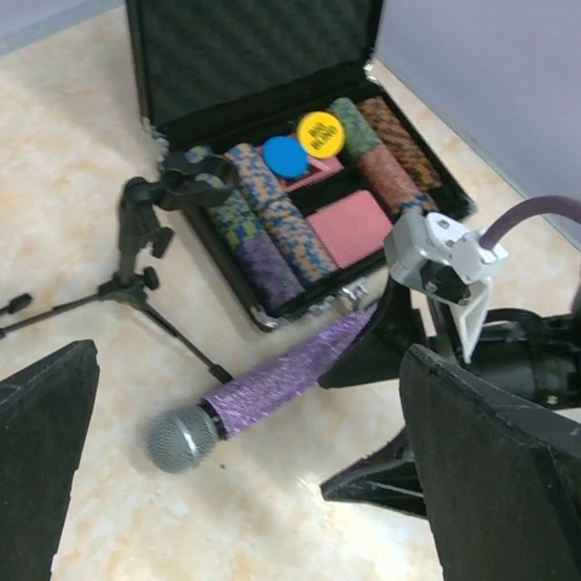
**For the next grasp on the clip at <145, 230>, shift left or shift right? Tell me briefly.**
Left, that's it.

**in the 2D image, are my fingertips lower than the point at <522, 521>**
No.

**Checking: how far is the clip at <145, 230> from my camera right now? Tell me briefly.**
Looks like 31.8 centimeters.

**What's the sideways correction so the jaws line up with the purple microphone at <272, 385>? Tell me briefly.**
Around 2.5 centimeters to the right.

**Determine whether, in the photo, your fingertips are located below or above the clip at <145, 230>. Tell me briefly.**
In the photo, the fingertips are below the clip at <145, 230>.

